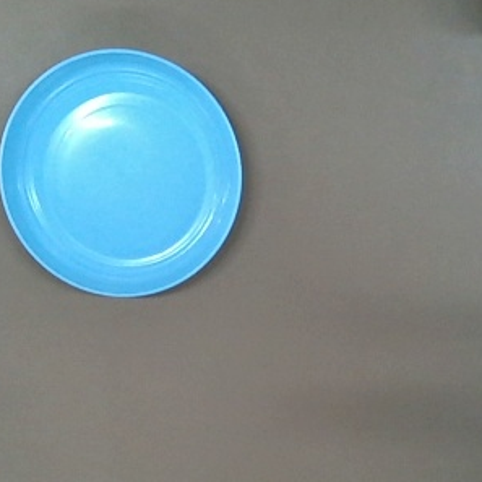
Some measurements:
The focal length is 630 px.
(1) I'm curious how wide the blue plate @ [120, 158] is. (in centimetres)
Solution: 19.9 centimetres
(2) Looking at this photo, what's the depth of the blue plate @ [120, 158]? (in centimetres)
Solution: 52.5 centimetres
